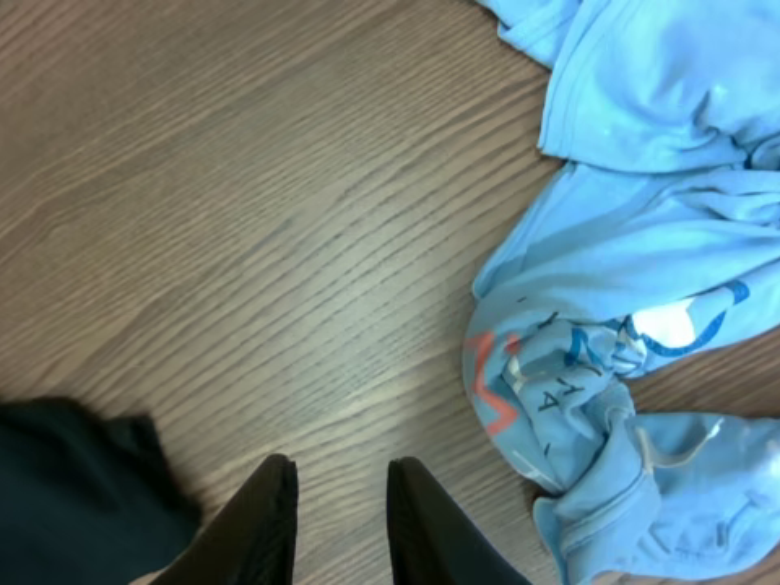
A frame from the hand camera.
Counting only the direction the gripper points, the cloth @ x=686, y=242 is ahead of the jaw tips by 0.199m.
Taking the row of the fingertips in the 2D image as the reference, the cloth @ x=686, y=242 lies above it.
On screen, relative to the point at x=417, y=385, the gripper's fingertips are lower.
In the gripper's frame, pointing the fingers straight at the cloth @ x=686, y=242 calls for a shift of 0.187m right and 0.024m down.
